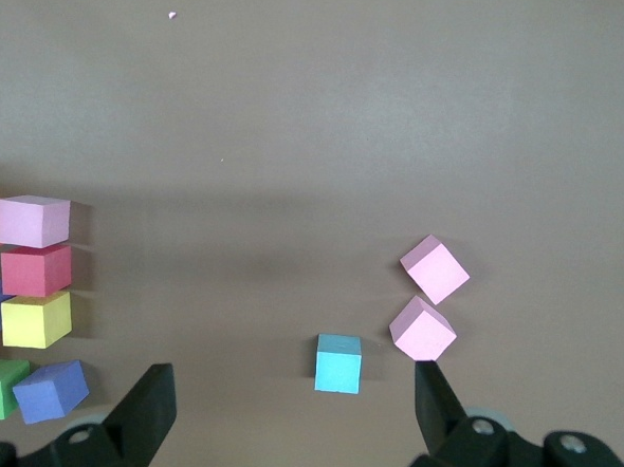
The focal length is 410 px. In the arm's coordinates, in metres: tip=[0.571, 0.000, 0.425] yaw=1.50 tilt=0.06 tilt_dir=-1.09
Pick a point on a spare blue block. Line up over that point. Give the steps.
Spare blue block: at (337, 362)
Where the gripper would land: (327, 216)
Offset right in the picture ≈ 0.013 m
Offset up in the picture ≈ -0.198 m
Picture right, in the arm's axes = (cos(yaw), sin(yaw)) = (cos(1.50), sin(1.50)) = (0.071, 0.997)
Picture up, in the arm's axes = (-sin(yaw), cos(yaw)) = (-0.997, 0.071)
Move = offset right × picture right + offset up × picture up = 0.013 × (0.071, 0.997) + (-0.198) × (-0.997, 0.071) = (0.198, -0.001) m
New position = tip + move = (0.571, 0.000) + (0.198, -0.001) = (0.769, -0.001) m
Length of the move = √(0.198² + (-0.001)²) = 0.198 m
Lined up to begin with (within 0.02 m)? 0.198 ≥ 0.02, so no
